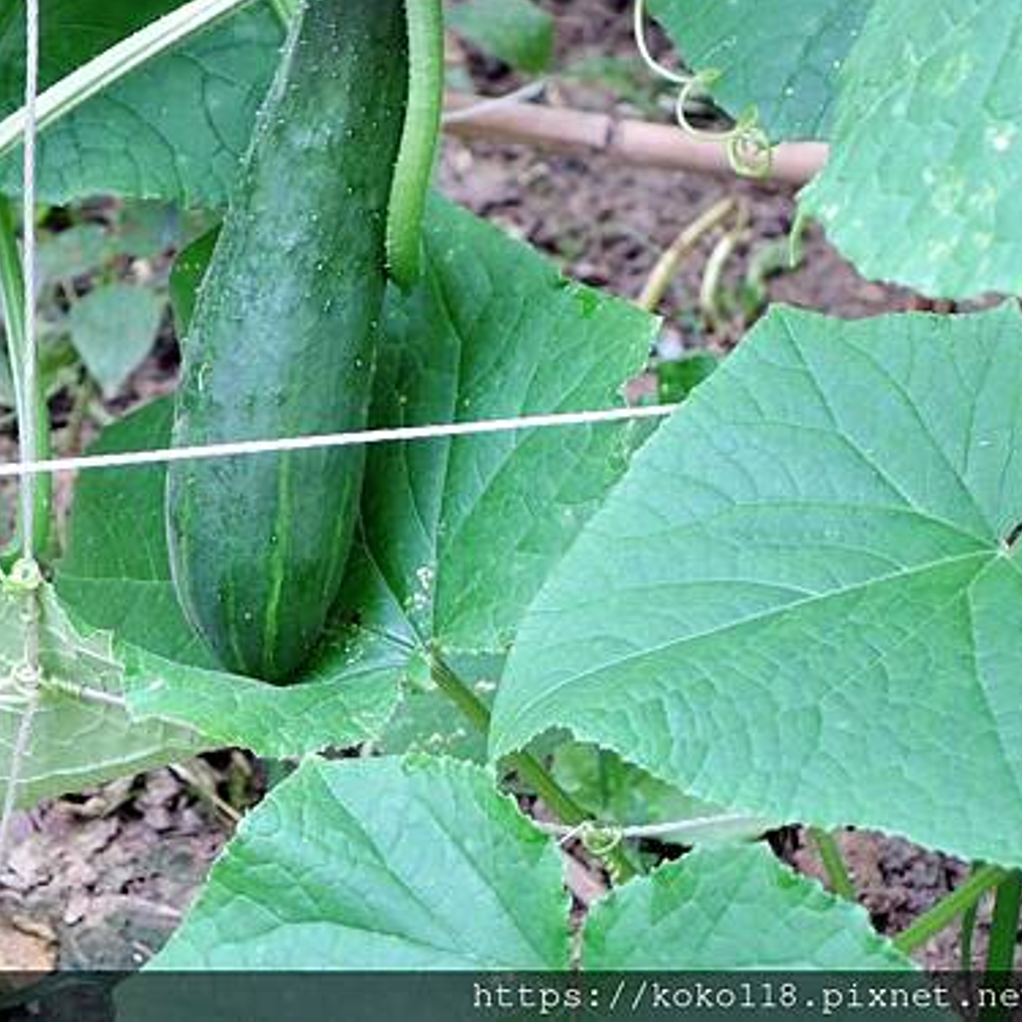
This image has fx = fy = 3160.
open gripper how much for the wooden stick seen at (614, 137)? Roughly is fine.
It's about 16 mm across.
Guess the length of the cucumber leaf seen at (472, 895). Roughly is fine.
About 163 mm.
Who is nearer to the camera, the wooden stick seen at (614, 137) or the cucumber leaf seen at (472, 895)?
The cucumber leaf, it seems.
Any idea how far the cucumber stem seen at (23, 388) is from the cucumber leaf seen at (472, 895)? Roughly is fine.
Somewhere around 258 mm.
